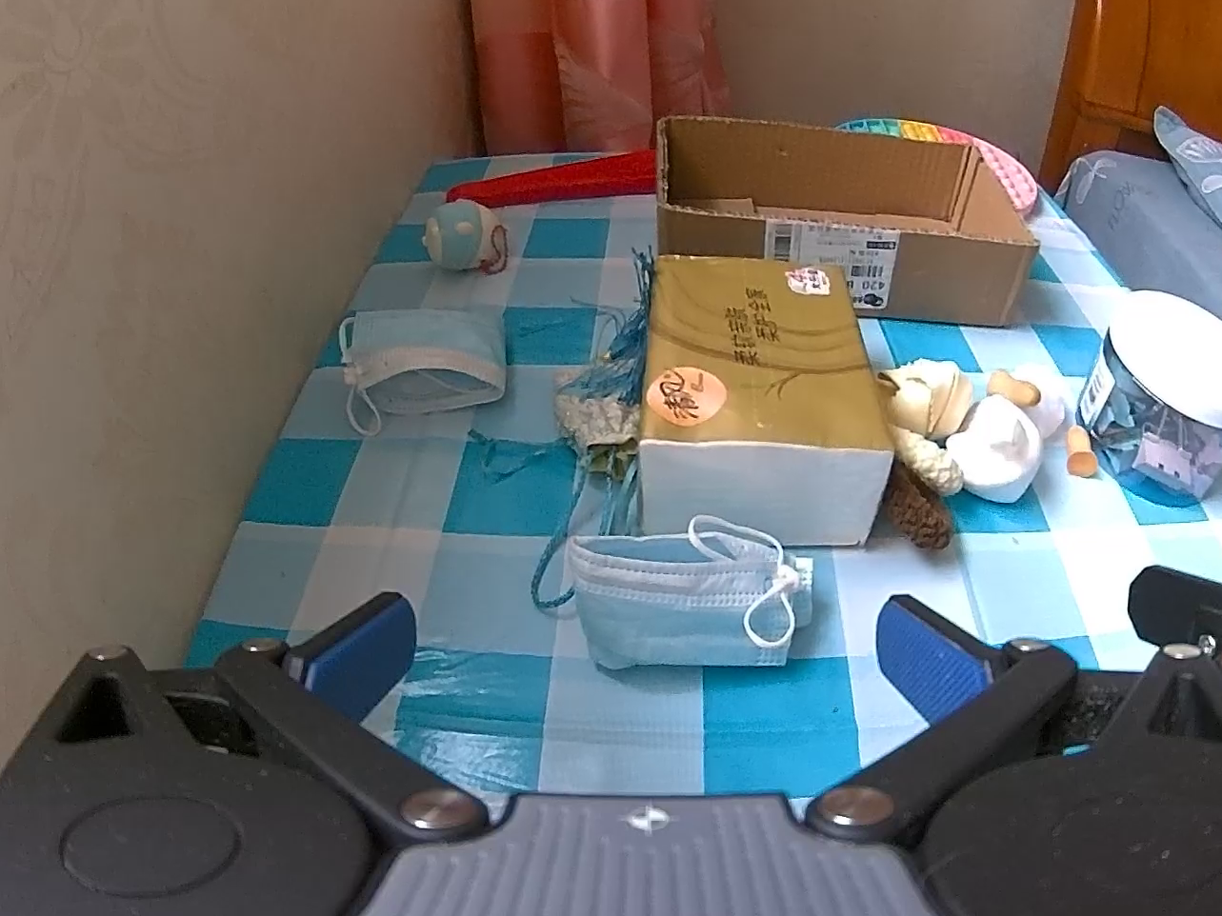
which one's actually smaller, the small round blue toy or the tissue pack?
small round blue toy
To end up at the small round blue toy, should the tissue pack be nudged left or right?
left
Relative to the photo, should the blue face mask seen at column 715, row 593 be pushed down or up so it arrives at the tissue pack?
up
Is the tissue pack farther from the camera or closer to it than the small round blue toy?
closer
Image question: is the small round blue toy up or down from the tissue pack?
up
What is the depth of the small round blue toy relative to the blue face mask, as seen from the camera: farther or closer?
farther
